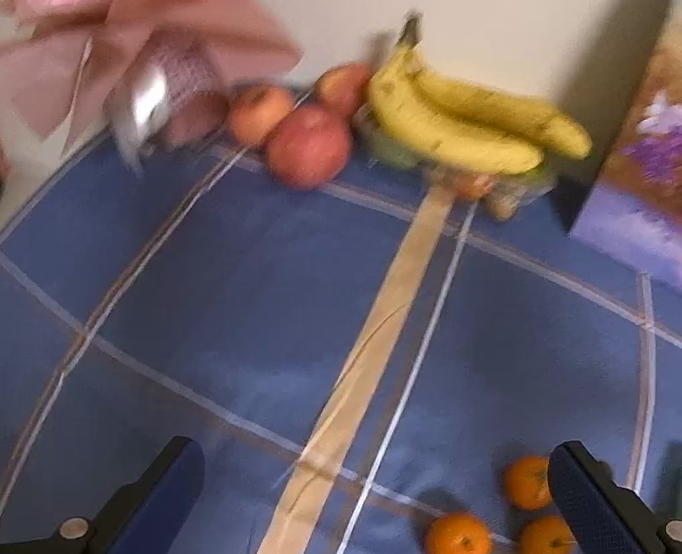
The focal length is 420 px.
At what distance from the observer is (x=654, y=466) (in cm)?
23.3

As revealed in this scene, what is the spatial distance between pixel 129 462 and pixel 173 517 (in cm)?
18.7

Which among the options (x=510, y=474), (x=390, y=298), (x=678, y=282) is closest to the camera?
(x=510, y=474)

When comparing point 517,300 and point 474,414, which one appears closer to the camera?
point 474,414

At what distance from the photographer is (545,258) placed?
34.9 cm

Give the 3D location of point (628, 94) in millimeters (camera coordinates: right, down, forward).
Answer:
(291, -201, 325)

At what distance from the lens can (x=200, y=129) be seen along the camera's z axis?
39.9cm

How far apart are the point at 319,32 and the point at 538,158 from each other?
281 mm

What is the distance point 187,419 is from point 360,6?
16.77 inches

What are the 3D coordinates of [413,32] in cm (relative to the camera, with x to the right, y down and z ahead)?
(6.5, -23.9, 34.8)

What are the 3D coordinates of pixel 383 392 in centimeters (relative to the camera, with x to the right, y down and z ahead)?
(2.8, 7.7, 26.8)

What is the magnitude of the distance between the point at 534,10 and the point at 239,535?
49.6 centimetres

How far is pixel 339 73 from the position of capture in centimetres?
39.9

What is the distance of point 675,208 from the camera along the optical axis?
0.299 meters

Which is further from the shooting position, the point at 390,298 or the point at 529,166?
the point at 529,166

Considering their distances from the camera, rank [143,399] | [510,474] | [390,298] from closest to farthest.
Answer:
[510,474], [143,399], [390,298]

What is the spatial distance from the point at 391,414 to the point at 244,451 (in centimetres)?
9.9

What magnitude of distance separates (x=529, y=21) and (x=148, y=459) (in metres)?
0.491

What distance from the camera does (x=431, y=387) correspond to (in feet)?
0.890

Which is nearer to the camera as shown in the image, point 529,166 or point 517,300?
point 517,300

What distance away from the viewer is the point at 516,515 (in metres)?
0.219

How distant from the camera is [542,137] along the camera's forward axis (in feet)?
1.087

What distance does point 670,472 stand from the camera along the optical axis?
0.751ft
